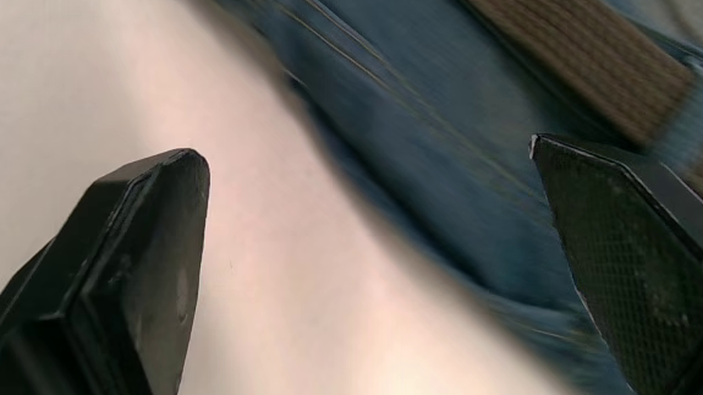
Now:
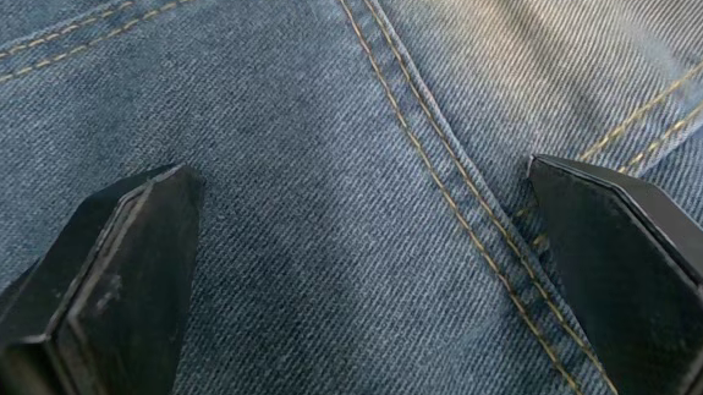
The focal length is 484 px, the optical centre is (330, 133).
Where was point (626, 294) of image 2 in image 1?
on the gripper
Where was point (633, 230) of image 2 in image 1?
on the gripper
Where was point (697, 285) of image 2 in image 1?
on the gripper
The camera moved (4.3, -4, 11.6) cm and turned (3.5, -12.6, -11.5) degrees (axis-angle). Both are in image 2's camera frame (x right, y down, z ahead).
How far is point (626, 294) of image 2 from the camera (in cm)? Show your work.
In image 1: it moves with the camera, so can't triangulate
Depth by eye ≈ 7.1 cm
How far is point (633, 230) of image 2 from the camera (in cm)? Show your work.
In image 1: it moves with the camera, so can't triangulate
Depth by eye ≈ 6.8 cm
